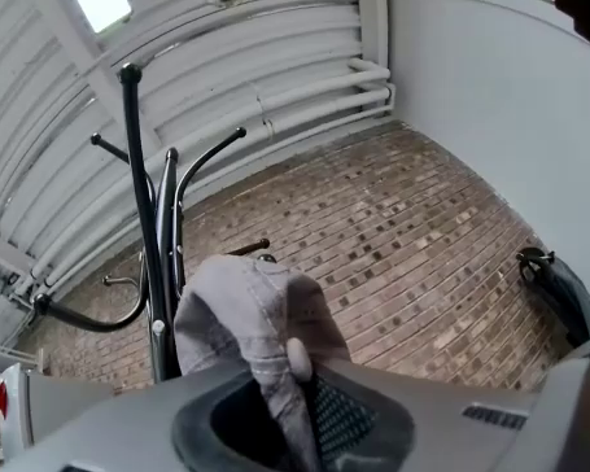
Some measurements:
### Estimate depth: the spot at (174, 125).
1.210 m.

### Which is the more faraway one, the spot at (440, 230) or the spot at (339, 144)?
The spot at (339, 144).

### Please compute the straight-line distance between the spot at (440, 230) and the spot at (129, 367).
1.872 m.

### What's the depth of the spot at (457, 166) in this frame?
1.148 m.

### What's the z-distance of the spot at (184, 236) from the camera?
1.187 m.

### Estimate how far from the lens the spot at (429, 135) is.
1.342 m.

